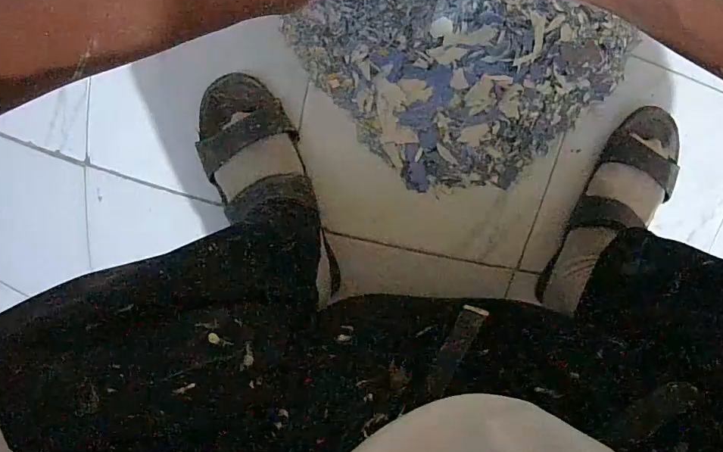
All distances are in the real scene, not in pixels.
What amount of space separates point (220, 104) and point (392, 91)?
0.622 feet

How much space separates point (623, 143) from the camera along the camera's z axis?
0.466m

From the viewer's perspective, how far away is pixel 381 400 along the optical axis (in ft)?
0.994

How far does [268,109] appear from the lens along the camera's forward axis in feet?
1.594

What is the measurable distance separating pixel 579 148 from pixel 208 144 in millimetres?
428

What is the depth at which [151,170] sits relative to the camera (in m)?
0.545

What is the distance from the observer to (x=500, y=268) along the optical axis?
570mm

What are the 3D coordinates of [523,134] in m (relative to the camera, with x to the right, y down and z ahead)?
(0.176, -0.098, 0.480)

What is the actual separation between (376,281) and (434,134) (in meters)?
0.197

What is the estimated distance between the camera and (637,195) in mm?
473

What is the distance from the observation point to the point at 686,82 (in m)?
0.447

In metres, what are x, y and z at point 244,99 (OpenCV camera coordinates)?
(-0.130, -0.133, 0.483)

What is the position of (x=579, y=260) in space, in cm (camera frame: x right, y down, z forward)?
(24.4, 4.4, 48.8)

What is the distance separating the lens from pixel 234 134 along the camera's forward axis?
0.491 m

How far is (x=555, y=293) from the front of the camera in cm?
52.1

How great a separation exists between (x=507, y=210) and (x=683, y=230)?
0.892 feet
